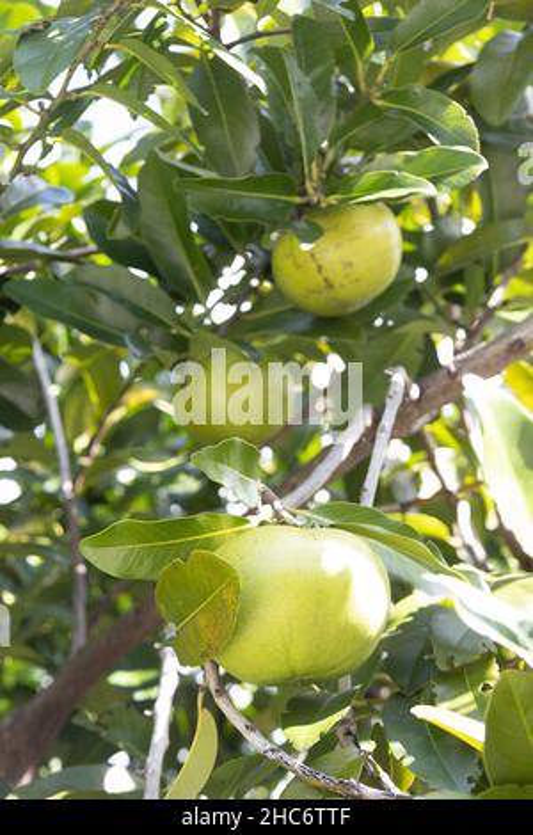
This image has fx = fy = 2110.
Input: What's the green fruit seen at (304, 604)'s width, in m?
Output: The green fruit seen at (304, 604): about 0.092 meters.
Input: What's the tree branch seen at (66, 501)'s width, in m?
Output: The tree branch seen at (66, 501): about 0.010 meters.
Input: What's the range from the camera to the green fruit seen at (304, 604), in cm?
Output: Depth: 102.7 centimeters.
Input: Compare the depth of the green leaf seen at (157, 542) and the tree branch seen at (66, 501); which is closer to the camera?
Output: The green leaf, it seems.
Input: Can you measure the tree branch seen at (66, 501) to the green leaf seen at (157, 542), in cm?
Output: 45.8 centimeters
